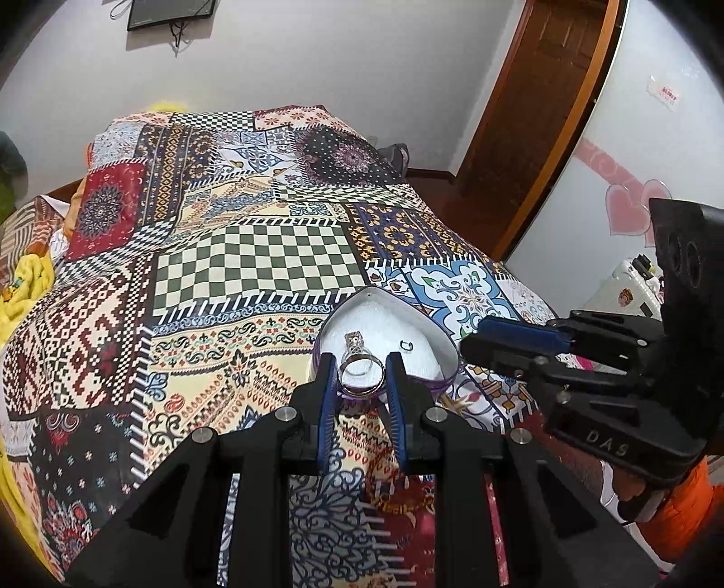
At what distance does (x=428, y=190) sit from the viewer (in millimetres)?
1954

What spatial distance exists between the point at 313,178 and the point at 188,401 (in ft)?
1.704

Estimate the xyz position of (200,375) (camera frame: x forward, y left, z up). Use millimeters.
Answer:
(174, 121, -62)

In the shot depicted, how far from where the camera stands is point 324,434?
74 mm

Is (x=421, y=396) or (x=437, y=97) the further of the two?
(x=437, y=97)

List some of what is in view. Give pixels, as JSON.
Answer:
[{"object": "silver ring", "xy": [360, 371]}]

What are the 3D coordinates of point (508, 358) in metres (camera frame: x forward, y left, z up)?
(0.124, -0.073, -0.034)

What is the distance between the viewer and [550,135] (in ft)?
4.104

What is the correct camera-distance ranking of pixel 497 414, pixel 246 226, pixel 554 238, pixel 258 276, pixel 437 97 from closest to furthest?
1. pixel 497 414
2. pixel 258 276
3. pixel 246 226
4. pixel 554 238
5. pixel 437 97

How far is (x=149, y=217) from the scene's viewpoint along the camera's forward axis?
0.374 meters

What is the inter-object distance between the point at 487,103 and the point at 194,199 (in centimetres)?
214.0

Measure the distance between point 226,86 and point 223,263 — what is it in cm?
130.2

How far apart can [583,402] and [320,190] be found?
51.6cm

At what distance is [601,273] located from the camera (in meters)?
0.785

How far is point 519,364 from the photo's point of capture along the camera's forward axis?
118mm

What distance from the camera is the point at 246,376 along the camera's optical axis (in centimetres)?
17.5

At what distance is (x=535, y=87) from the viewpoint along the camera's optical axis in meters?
1.213

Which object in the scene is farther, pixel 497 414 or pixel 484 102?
pixel 484 102
